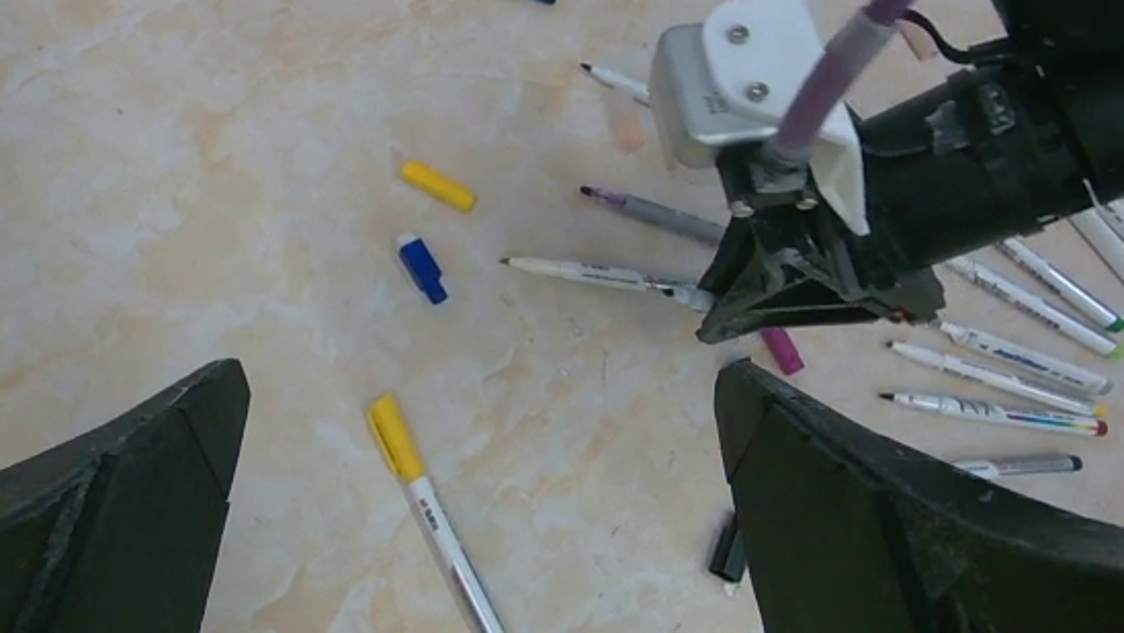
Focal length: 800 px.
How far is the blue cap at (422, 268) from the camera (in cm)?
40.5
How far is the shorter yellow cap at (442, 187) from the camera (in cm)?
43.0
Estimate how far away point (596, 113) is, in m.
0.471
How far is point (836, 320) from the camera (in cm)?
33.4
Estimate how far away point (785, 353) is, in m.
0.426
